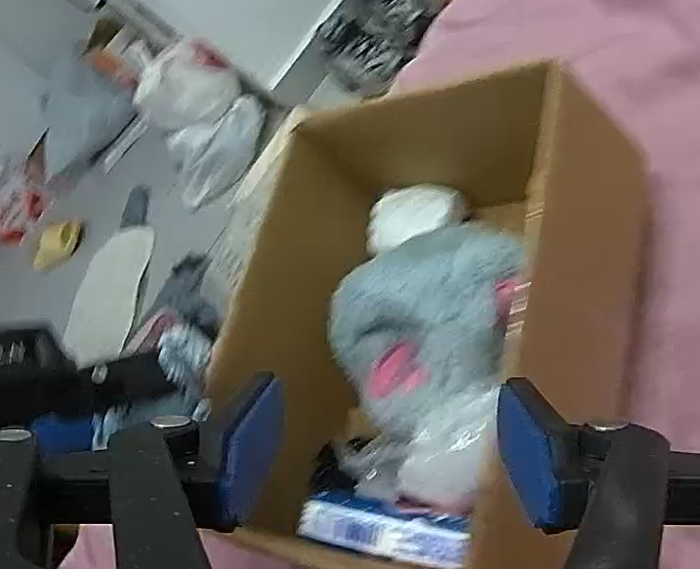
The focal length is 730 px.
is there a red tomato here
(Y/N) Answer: N
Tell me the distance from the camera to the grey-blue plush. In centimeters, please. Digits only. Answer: 28.6
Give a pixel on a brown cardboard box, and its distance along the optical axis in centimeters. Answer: (594,197), 26.2 centimetres
